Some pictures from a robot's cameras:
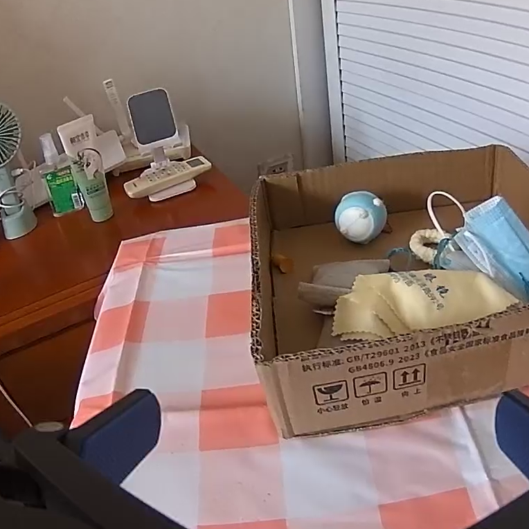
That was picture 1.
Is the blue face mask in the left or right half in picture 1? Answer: right
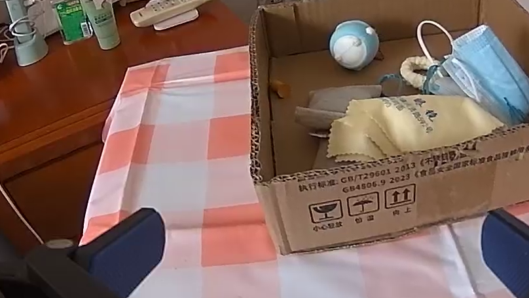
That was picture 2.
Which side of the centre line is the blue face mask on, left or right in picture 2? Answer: right
